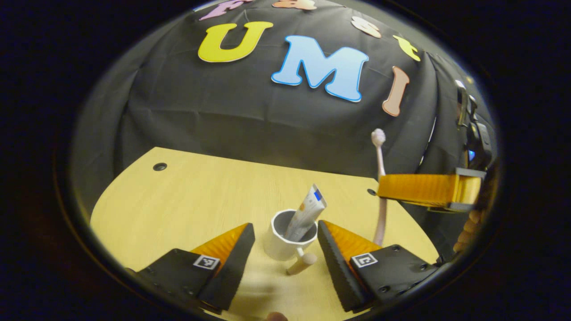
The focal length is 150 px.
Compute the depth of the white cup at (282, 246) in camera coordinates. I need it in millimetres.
Close to 207 millimetres.
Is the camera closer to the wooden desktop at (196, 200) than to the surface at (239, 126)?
yes
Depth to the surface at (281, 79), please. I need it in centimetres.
It's roughly 47 centimetres from the lens.
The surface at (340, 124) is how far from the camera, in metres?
Somewhere near 0.59 metres.
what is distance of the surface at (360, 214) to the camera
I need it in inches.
Estimated at 18 inches.
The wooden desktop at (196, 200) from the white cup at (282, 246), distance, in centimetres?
Around 27 centimetres.
